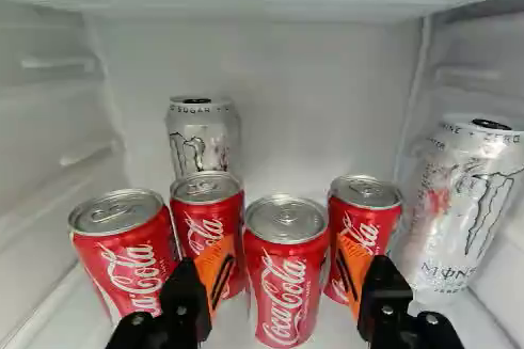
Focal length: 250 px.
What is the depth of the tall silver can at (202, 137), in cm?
21.8
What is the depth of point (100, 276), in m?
0.153
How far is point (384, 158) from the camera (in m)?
0.346
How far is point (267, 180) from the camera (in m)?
0.353
